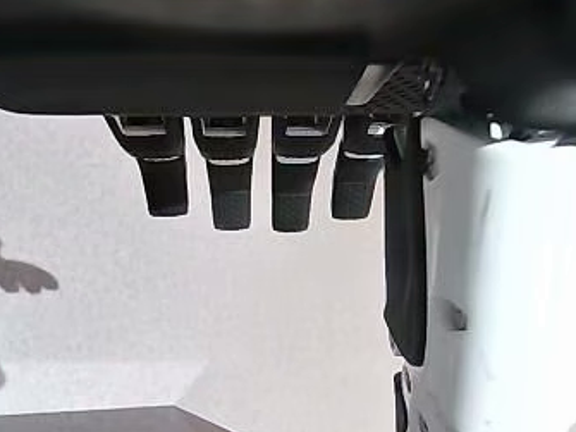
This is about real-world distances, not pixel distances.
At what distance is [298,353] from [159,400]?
25.1 cm

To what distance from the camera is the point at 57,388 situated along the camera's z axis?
0.62 metres

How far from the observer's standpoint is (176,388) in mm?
724

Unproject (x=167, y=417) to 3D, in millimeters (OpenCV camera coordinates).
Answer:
(-141, 237, 638)

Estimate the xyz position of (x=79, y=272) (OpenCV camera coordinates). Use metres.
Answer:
(-0.254, 0.071, 0.677)

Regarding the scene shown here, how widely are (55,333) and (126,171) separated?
0.23 m

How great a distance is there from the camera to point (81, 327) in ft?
2.17

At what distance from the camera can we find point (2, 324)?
1.978 ft

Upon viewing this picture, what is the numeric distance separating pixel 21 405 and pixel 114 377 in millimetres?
111

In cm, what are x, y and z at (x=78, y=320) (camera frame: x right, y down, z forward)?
(-25.2, 12.7, 66.0)

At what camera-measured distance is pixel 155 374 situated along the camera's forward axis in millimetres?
710

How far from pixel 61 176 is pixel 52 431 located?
1.009ft

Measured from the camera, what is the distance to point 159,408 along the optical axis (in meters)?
0.68

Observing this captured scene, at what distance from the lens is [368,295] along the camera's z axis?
101.0 cm

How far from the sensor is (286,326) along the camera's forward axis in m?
0.87

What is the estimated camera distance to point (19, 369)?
1.982 ft
